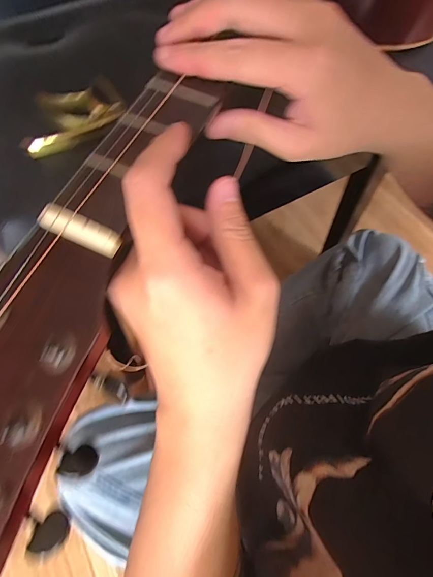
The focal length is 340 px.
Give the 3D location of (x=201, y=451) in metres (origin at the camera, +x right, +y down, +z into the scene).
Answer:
(-0.008, 0.089, 0.188)

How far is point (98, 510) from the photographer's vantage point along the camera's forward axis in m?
0.452

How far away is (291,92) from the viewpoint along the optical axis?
0.203 metres

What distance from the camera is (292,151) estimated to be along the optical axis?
242 millimetres

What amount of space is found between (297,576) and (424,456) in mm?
109

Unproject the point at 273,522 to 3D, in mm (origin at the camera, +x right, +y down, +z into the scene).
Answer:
(48, 197, 290)

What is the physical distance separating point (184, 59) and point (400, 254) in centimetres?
51.0

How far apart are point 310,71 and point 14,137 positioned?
30.8 centimetres

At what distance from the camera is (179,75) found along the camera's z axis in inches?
8.16

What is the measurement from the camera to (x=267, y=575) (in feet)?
0.741

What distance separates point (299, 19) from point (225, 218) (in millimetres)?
120

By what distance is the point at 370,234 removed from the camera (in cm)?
60.6

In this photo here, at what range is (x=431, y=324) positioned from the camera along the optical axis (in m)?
0.531

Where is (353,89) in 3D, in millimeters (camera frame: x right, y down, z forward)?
(82, -119, 207)

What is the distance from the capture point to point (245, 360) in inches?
7.11

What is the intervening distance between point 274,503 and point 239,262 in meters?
0.239

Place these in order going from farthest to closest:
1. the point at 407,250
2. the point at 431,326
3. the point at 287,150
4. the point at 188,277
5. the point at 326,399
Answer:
the point at 407,250 → the point at 431,326 → the point at 326,399 → the point at 287,150 → the point at 188,277

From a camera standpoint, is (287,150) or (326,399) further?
(326,399)

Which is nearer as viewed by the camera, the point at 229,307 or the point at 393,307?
the point at 229,307

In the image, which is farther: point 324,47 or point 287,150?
point 287,150

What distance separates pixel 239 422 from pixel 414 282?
491 millimetres

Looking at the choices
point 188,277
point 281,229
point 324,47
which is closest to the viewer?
point 188,277

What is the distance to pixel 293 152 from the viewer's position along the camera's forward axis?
0.242m
